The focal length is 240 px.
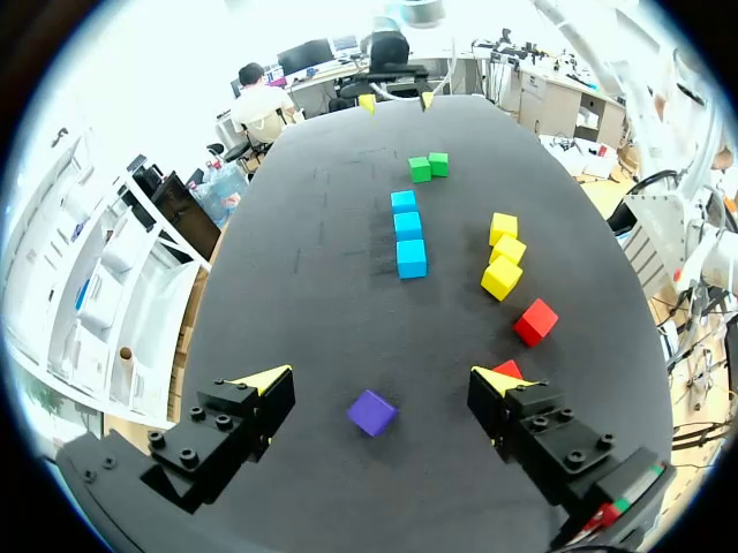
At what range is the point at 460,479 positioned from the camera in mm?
154

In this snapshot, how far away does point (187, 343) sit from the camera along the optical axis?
44.62 inches

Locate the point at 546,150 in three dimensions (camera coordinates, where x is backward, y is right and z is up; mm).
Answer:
(-381, 362, 288)

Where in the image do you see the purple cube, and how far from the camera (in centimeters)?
(371, 410), 18.0 centimeters

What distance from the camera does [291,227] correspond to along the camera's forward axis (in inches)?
14.26

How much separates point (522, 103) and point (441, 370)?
2373mm

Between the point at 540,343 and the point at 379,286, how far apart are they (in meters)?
0.19

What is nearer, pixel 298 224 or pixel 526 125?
pixel 298 224

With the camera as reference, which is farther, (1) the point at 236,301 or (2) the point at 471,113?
(2) the point at 471,113

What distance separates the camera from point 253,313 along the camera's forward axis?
0.941 feet

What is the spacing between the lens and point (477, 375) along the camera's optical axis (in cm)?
9.4

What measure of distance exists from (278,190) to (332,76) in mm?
2098

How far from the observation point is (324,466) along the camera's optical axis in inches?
7.05

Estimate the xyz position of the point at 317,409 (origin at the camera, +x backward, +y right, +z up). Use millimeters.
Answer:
(-212, -62, -127)

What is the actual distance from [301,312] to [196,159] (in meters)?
2.58

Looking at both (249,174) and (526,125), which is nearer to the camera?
(526,125)

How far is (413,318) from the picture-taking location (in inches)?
9.81

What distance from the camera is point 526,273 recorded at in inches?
9.86
